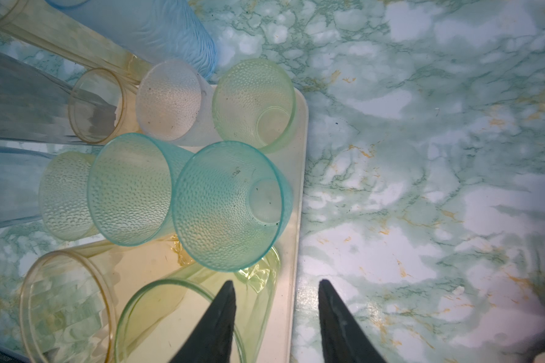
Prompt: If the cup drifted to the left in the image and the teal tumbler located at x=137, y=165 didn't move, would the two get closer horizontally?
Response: yes

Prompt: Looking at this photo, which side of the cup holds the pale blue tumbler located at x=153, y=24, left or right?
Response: left

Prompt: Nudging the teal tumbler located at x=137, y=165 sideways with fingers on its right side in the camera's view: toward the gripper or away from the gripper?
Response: away from the gripper

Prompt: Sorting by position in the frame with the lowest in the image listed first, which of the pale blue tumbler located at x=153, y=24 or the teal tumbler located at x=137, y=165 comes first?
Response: the teal tumbler

